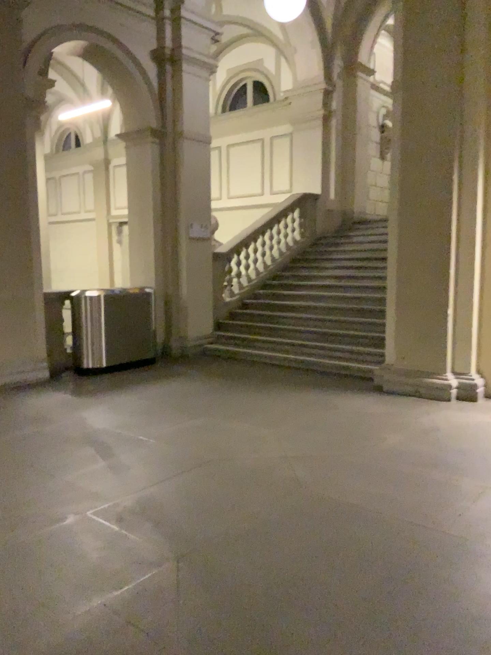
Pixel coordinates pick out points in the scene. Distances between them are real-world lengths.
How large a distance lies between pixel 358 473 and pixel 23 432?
263 centimetres

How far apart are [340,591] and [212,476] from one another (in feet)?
4.46

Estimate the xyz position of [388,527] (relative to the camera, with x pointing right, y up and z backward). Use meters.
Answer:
(0.74, -1.06, -2.80)

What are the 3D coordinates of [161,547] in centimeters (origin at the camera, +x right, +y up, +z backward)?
(-40, -108, -261)

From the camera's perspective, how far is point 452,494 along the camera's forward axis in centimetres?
319

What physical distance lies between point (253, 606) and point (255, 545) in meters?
0.47

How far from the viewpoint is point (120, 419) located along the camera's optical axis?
464 centimetres

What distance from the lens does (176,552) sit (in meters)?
2.56

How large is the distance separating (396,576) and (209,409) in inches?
108

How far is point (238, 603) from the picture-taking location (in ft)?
7.15

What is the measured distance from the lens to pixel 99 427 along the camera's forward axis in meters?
4.45

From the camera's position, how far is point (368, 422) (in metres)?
4.56

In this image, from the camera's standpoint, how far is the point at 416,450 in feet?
12.8

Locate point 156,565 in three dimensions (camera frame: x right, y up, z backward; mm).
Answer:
(-398, -1102, -2453)

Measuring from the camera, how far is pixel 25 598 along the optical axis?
2225mm

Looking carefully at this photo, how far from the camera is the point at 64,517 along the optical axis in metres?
2.92

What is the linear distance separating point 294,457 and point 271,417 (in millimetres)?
944
